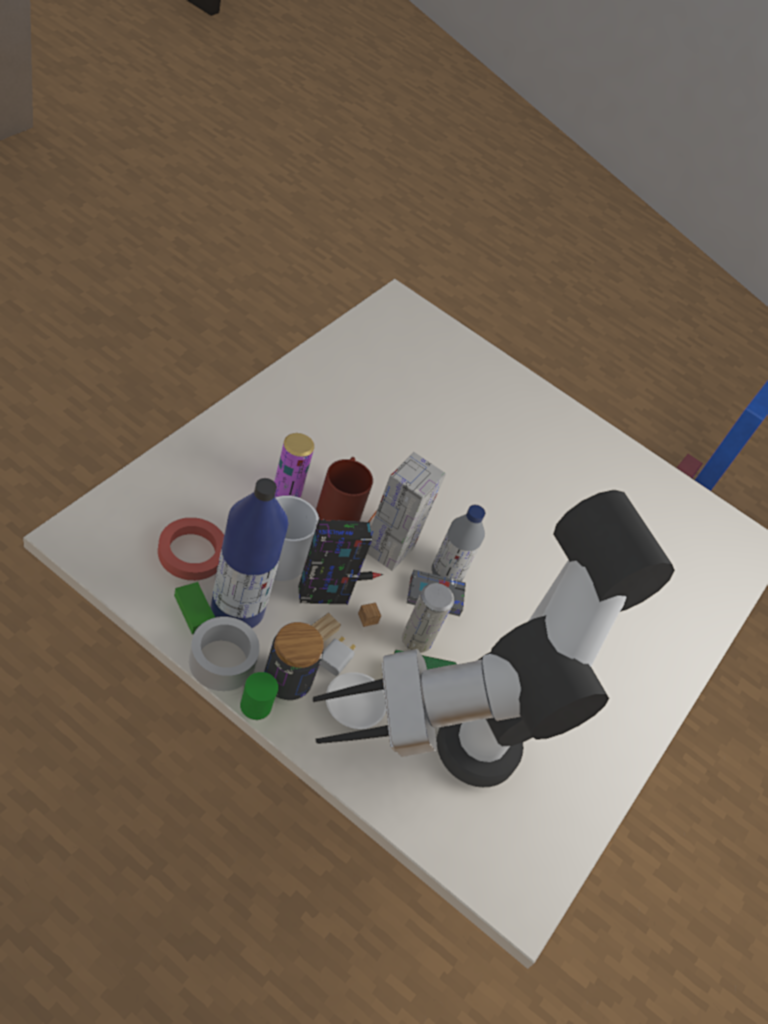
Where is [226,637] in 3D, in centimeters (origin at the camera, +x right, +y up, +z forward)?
(-24.7, -19.7, 164.3)

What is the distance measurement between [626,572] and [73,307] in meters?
2.395

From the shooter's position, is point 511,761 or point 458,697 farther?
point 511,761

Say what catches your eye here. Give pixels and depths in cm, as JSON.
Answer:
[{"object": "can", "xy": [293, 465], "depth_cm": 177.1}]

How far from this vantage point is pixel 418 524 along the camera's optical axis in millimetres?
1760

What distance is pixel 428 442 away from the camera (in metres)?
2.028

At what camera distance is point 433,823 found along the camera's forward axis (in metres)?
1.542

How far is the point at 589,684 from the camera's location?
1185 mm

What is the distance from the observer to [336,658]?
1.654 meters

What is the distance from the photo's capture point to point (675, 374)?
361.5 cm

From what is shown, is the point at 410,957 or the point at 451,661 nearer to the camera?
the point at 451,661

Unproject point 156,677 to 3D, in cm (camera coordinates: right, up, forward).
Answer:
(-53.0, -38.6, 244.5)

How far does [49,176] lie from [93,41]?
0.906 meters

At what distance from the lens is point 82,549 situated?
1.694 m

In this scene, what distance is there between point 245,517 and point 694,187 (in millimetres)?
3208

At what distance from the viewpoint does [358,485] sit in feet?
6.042

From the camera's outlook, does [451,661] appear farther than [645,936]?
No

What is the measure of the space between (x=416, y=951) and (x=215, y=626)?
1001 millimetres
